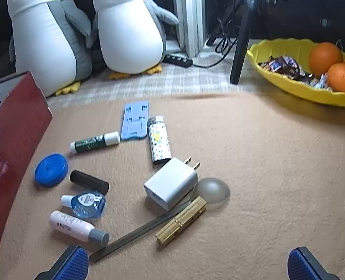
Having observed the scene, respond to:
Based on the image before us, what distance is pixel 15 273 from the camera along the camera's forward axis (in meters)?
0.195

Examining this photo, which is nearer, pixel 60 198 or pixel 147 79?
pixel 60 198

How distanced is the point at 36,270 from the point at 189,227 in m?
0.176

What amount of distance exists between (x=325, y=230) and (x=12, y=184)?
388 mm

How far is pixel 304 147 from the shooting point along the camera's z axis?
280mm

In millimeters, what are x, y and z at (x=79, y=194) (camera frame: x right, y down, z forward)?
(-105, 59, 247)

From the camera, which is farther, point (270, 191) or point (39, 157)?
point (39, 157)

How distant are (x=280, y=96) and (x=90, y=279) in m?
0.377

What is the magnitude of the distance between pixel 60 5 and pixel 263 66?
39.1 cm

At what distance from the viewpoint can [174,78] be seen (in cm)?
43.2

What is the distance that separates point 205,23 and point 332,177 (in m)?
0.386

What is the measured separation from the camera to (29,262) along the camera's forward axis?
205mm

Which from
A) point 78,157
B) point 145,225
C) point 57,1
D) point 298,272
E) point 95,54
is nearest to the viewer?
point 298,272

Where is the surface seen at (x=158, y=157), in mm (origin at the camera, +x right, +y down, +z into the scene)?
(-17, 20, 279)

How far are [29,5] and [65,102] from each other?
8.50 inches

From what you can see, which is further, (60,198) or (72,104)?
(72,104)

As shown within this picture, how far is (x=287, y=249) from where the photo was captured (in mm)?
190

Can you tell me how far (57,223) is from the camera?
219mm

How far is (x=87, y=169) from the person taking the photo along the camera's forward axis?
29.2 cm

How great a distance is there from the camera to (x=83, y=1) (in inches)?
17.71

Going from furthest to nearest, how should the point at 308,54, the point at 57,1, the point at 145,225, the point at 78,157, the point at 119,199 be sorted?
the point at 308,54
the point at 57,1
the point at 78,157
the point at 119,199
the point at 145,225

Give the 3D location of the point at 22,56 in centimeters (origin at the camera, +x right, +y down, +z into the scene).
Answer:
(-30.2, -18.3, 39.2)

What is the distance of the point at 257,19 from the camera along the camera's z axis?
1.395 ft
